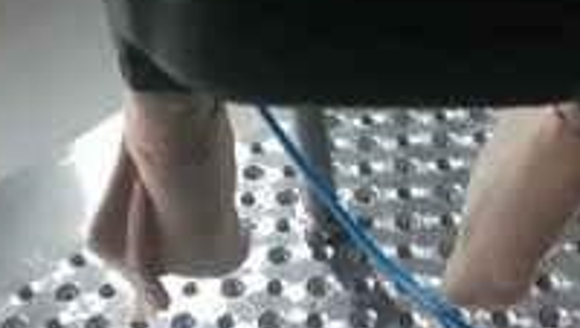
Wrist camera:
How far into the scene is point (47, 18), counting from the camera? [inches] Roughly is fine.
Maybe 74 inches.

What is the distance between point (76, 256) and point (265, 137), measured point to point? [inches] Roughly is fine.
Looks like 3 inches.

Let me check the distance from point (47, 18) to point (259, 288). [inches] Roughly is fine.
Estimated: 67 inches.

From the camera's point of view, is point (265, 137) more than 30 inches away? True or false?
false

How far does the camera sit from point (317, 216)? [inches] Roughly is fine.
About 12 inches.

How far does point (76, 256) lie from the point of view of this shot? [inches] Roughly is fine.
Looks like 12 inches.

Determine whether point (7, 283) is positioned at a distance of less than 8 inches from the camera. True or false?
false

